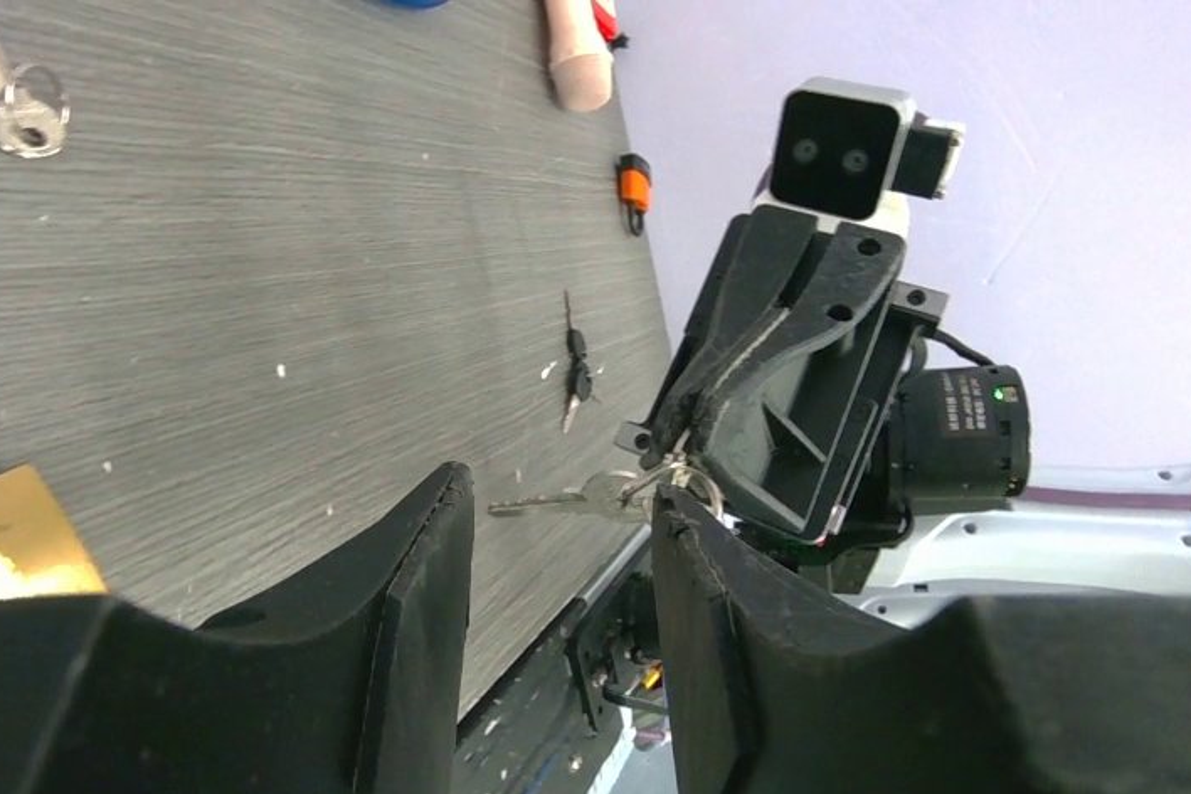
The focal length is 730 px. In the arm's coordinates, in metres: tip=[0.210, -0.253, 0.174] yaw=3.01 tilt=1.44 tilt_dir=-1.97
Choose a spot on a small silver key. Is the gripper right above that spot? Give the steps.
Small silver key: pixel (24, 125)
Going straight down, the gripper lands at: (84, 562)
Error right in the picture ≈ -0.055 m
Error up in the picture ≈ 0.121 m
Picture right, in the arm's axes = (cos(yaw), sin(yaw)) = (cos(3.01), sin(3.01)) = (-0.991, 0.131)
Picture up, in the arm's axes = (-sin(yaw), cos(yaw)) = (-0.131, -0.991)
Move = error right × picture right + error up × picture up = -0.055 × (-0.991, 0.131) + 0.121 × (-0.131, -0.991) = (0.039, -0.127) m
New position = tip + move = (0.210, -0.253) + (0.039, -0.127) = (0.249, -0.380) m
Distance to move = √(0.039² + (-0.127)²) = 0.133 m
Lined up (within 0.02 m)? 0.133 ≥ 0.02, so no
